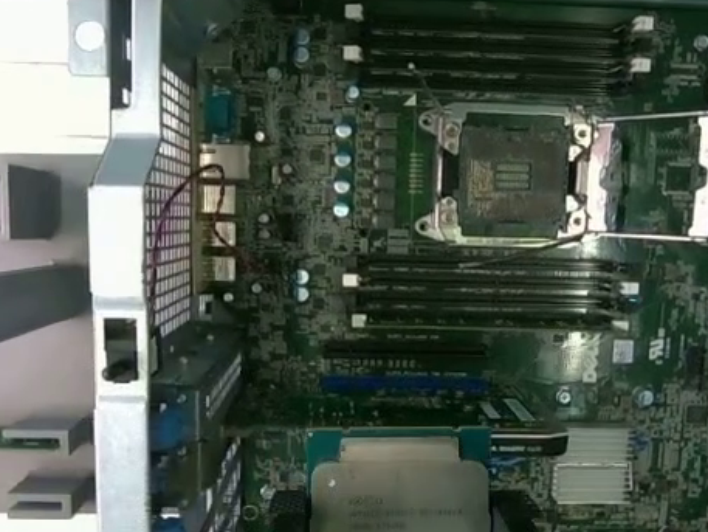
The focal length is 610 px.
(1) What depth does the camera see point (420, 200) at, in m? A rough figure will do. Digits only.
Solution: 0.33
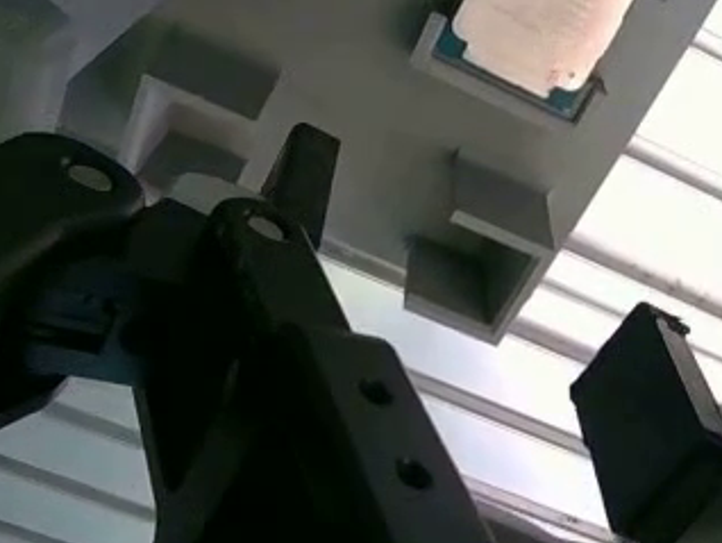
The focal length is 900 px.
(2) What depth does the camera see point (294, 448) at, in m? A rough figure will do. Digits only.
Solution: 0.08
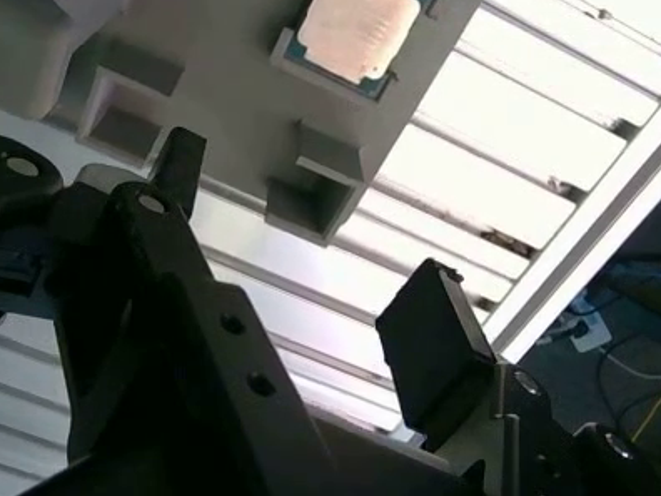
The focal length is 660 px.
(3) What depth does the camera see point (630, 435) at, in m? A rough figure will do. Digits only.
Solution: 1.62
